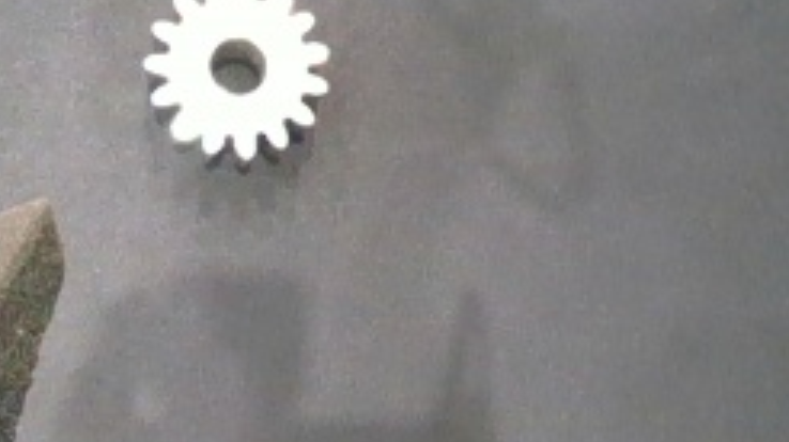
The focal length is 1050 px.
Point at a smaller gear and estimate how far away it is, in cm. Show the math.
Position in the image: (235, 68)
Endpoints: (156, 36), (311, 98)
Apparent span = √((311 - 156)² + (98 - 36)²) = 167 px
Actual span ≈ 4.6 cm
Depth = focal length · actual span / apparent span = 1050 · 4.6 / 167 = 28.9 cm
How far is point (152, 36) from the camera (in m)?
0.308
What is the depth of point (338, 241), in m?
0.319
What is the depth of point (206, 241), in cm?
31.2
